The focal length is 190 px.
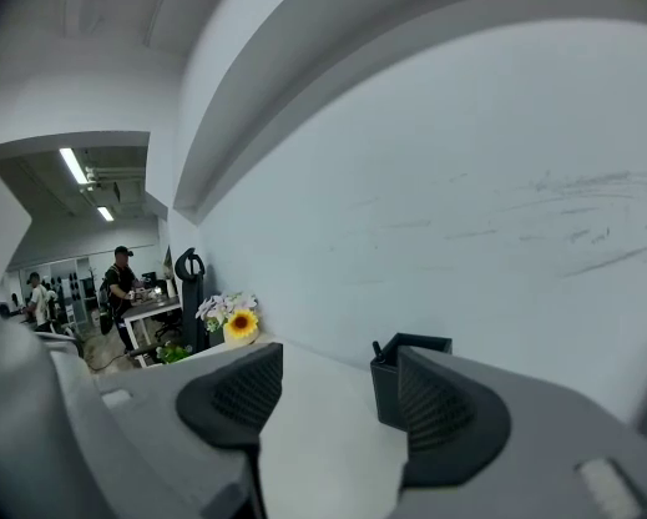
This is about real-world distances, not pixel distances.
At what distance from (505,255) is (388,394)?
237mm

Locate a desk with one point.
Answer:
(153,308)

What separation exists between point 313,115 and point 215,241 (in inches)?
32.28

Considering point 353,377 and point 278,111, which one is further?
point 278,111

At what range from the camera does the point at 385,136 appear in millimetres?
265

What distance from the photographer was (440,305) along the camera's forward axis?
9.93 inches

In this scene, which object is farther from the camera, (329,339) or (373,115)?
(329,339)

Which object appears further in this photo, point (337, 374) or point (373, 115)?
point (337, 374)

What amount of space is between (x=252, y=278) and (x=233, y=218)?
255 millimetres

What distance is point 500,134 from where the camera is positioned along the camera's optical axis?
0.154 meters

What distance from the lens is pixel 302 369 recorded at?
40.6 centimetres

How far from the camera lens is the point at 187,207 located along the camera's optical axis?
3.764 ft

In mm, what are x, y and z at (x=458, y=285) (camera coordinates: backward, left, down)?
(-231, -192, 38)

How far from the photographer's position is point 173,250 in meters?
1.113

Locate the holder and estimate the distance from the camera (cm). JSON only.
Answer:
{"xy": [390, 386], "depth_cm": 19.7}

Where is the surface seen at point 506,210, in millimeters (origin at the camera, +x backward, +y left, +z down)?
(-172, -232, -62)

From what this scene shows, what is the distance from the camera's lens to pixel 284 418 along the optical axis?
0.874 ft

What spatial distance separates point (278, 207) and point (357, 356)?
0.411 m

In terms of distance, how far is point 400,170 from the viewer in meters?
0.261
